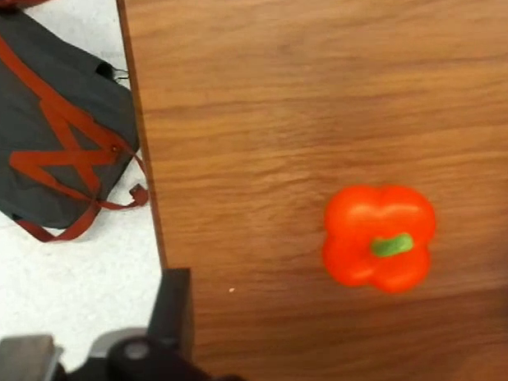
Any idea how wide the pepper at 380,223 is?
4.3 cm
